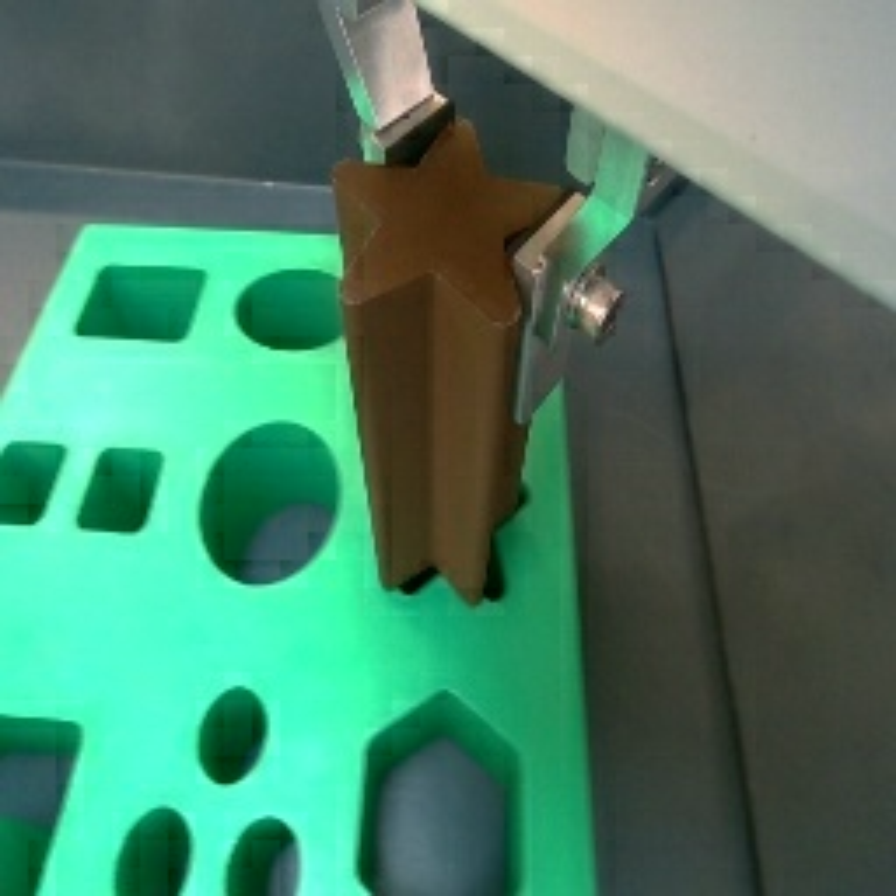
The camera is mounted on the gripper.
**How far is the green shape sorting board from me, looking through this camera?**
7.4 inches.

